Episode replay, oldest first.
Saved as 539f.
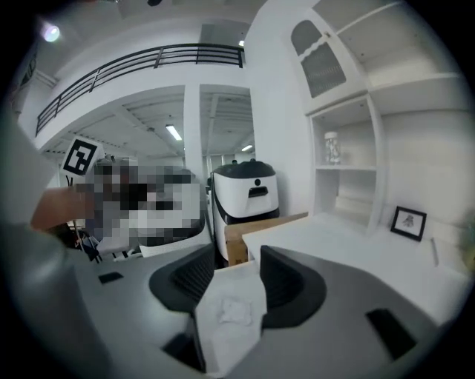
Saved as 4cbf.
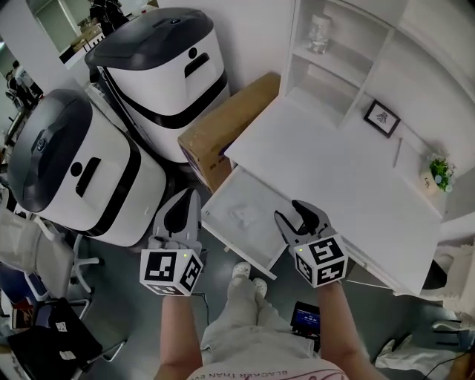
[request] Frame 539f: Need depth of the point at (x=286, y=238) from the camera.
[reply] 36.7 cm
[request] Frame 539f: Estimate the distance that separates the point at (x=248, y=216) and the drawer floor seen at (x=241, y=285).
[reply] 48.6 cm
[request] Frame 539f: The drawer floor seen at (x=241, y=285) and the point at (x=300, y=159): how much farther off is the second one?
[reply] 42.1 cm
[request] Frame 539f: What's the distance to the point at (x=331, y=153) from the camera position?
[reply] 38.6 cm
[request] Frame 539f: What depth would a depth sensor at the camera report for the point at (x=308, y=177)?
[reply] 73.5 cm
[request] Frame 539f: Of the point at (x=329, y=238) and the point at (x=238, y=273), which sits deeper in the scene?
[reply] the point at (x=238, y=273)
